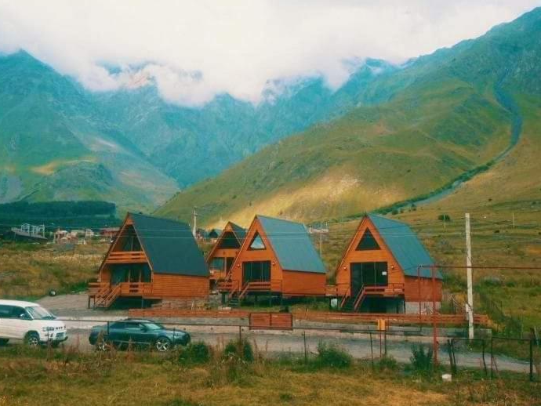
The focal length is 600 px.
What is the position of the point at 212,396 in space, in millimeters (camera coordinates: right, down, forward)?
(-1870, 6216, 19264)

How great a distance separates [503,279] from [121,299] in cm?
3613

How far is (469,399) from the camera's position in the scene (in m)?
19.4

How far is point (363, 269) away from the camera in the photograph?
47076 millimetres

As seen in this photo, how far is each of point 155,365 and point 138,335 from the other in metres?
6.14

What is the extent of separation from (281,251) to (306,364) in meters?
27.5

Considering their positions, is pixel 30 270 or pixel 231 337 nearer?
pixel 231 337

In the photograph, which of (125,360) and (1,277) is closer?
(125,360)

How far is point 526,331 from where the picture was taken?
36.0 m

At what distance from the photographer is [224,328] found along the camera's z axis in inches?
1398

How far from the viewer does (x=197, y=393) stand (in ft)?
65.0

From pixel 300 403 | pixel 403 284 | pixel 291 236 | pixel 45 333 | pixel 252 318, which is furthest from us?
pixel 291 236

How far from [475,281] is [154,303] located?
3039cm

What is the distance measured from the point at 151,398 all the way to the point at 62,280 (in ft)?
153

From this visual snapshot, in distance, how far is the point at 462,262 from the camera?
69.8 m

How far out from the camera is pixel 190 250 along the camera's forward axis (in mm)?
55231

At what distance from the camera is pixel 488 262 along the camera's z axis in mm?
72057

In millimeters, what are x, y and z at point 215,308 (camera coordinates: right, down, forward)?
(-4323, 8253, 47078)

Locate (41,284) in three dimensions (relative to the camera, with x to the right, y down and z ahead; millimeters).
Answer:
(-22245, 7954, 58462)

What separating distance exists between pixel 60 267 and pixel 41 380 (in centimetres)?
5115

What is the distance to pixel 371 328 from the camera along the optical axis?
3560cm

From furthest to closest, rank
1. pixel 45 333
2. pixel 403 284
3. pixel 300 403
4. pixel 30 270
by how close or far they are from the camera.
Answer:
pixel 30 270, pixel 403 284, pixel 45 333, pixel 300 403

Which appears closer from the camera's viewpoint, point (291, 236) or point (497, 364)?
point (497, 364)
